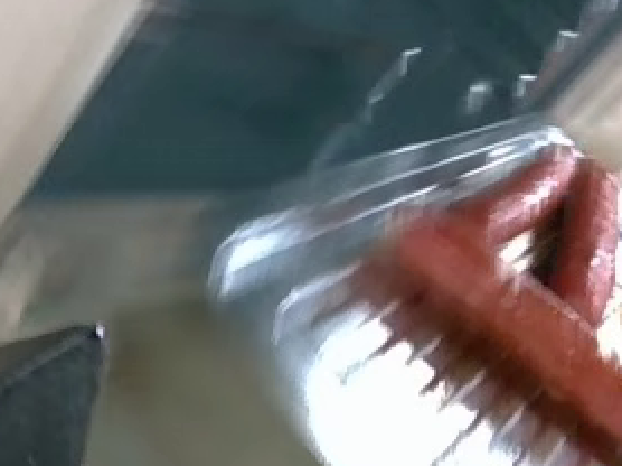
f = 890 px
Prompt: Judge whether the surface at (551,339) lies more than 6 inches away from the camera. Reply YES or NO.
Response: YES.

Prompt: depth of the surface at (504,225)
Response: 10.8 inches.

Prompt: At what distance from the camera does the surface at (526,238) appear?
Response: 11.5 inches.

